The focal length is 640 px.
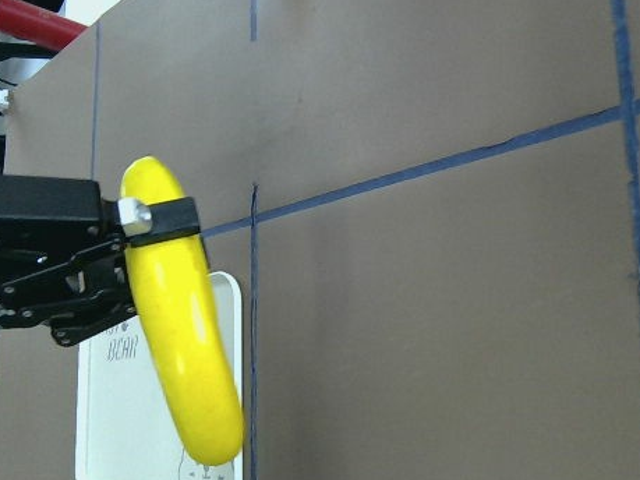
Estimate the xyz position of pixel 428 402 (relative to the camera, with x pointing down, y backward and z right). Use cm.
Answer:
(13.1, -51.1, 8.8)

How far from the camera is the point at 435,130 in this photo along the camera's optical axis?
0.54 m

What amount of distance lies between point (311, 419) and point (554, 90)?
0.36 meters

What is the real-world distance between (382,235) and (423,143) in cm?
8.7

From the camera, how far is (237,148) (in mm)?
747

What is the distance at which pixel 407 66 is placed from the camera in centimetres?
57.3

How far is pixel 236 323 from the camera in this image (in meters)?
0.70

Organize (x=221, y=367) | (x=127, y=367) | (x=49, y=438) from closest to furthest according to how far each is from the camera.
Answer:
(x=221, y=367) < (x=127, y=367) < (x=49, y=438)

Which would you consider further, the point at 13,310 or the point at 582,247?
the point at 582,247

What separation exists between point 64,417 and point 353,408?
1.996 ft

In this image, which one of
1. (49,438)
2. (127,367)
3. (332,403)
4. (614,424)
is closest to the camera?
(614,424)

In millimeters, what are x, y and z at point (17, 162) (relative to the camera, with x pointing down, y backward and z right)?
(-147, -1273, -579)

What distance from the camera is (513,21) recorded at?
1.637 ft

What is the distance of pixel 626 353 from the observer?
15.85 inches

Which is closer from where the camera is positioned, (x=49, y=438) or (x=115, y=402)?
(x=115, y=402)

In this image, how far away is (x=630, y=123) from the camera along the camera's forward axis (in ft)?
1.38

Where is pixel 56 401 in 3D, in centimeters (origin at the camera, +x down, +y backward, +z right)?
(25.3, -102.0, -41.3)

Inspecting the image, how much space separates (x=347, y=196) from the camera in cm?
60.7

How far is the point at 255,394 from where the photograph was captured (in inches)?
26.30

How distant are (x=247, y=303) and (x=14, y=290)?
13.60 inches

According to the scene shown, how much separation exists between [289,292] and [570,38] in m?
0.35

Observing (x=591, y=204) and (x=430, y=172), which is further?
(x=430, y=172)

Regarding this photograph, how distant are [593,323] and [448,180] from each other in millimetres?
165
